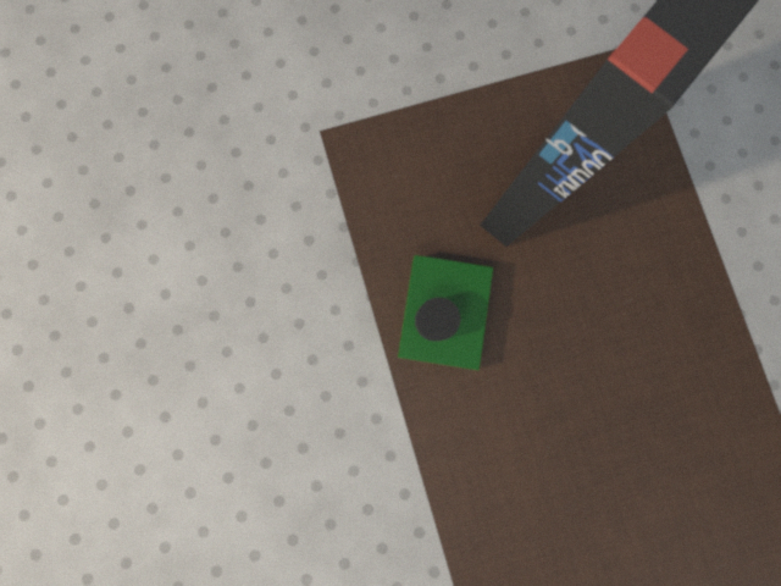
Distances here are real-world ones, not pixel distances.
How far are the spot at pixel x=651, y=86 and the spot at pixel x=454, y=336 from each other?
17.4 centimetres.
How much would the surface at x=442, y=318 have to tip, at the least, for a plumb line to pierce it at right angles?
0 degrees.
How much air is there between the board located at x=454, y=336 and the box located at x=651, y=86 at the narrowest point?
2.0 centimetres.
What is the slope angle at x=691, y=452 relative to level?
0 degrees.
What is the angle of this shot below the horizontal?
83 degrees.
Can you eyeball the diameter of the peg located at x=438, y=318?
2.3 centimetres.
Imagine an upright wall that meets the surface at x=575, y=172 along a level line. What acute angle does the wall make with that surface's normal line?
90 degrees.
